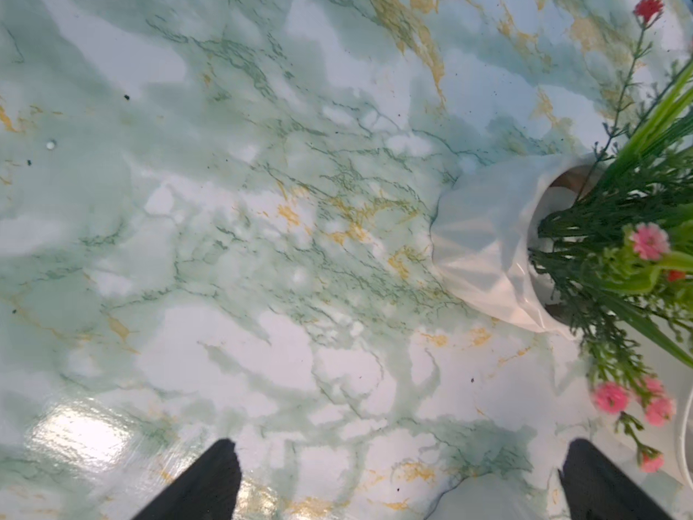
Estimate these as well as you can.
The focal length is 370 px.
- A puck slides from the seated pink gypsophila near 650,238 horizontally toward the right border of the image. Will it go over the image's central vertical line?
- No
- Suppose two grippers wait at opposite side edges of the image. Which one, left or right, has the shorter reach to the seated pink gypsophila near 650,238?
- Right
